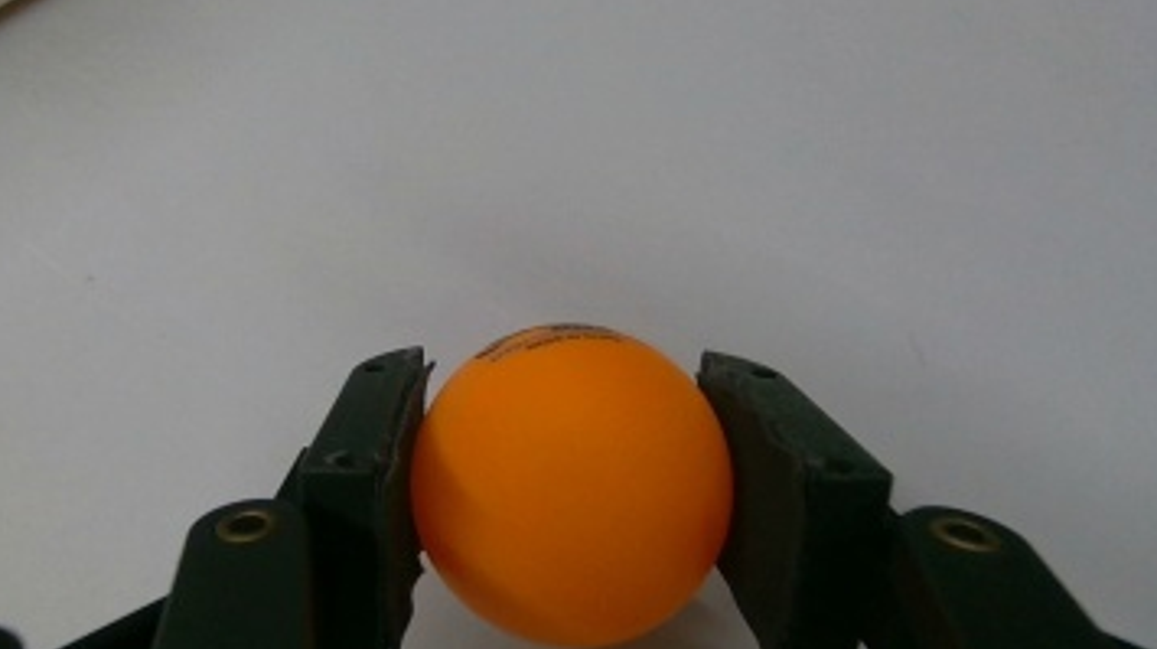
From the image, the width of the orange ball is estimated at 0.034 metres.
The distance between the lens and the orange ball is 0.068 metres.
